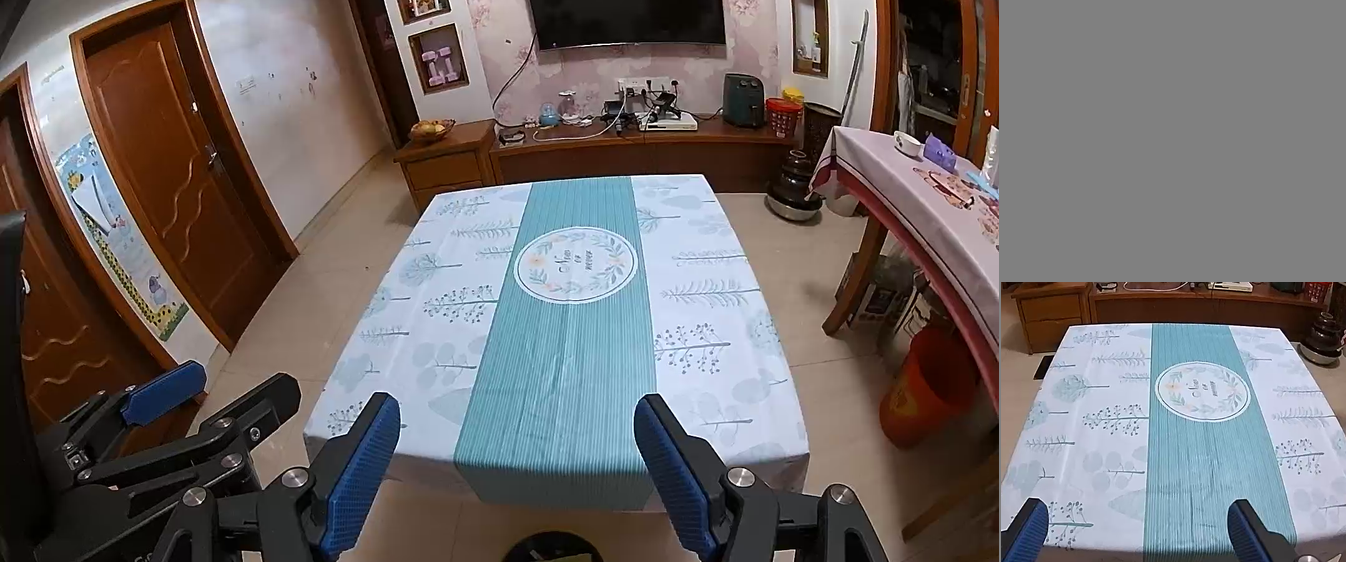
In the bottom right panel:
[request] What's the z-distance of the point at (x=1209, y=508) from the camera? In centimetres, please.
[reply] 44.2 cm
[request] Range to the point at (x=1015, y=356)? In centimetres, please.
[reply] 190.5 cm
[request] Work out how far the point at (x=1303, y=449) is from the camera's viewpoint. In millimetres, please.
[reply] 530 mm
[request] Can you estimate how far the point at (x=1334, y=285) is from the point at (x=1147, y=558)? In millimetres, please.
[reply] 2412 mm
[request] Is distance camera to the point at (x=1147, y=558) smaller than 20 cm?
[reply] nope
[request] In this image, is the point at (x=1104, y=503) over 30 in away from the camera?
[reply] nope
